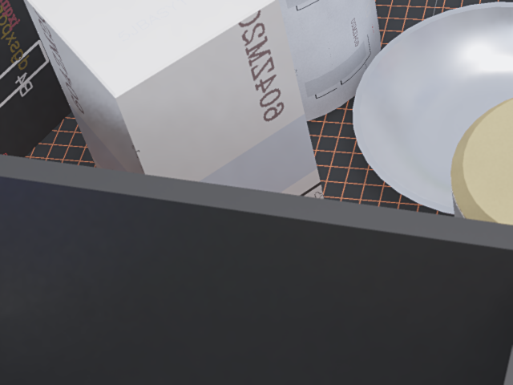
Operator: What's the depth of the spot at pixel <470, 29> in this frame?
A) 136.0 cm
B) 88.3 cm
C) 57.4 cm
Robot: C
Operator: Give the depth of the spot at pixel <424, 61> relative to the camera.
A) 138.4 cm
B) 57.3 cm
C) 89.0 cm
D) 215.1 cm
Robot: B
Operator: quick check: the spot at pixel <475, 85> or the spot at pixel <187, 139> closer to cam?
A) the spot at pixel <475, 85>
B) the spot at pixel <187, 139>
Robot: B
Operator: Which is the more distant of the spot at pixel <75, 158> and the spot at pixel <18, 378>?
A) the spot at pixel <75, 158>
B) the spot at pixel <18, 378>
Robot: A
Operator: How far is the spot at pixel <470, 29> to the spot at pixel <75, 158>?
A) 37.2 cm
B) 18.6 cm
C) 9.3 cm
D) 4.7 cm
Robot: B
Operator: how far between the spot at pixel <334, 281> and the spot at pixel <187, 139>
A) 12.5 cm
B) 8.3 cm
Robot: A
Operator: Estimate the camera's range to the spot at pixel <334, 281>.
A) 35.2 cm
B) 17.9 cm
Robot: A
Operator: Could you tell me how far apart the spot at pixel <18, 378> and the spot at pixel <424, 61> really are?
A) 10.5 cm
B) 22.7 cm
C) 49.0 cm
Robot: B
